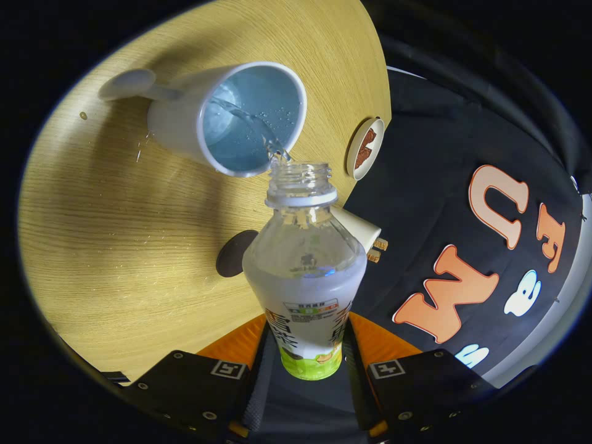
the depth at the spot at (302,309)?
around 3.3 inches
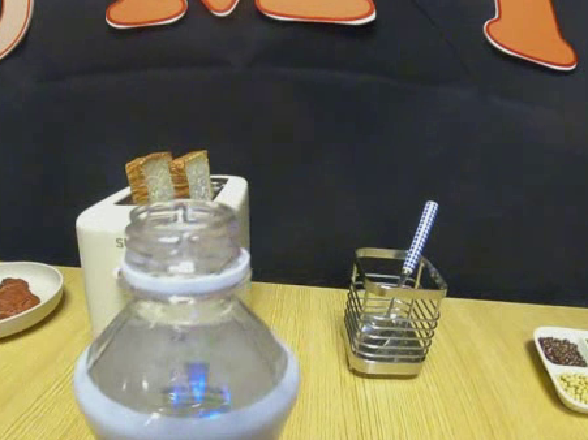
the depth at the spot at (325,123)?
around 20.0 inches
